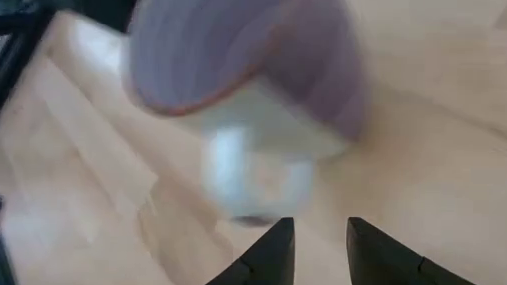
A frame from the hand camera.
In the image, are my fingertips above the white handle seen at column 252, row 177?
no

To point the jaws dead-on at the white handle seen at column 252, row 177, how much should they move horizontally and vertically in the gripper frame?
left 39 millimetres, then down 22 millimetres

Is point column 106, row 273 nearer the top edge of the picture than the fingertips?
no

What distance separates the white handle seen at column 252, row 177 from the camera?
about 216 millimetres

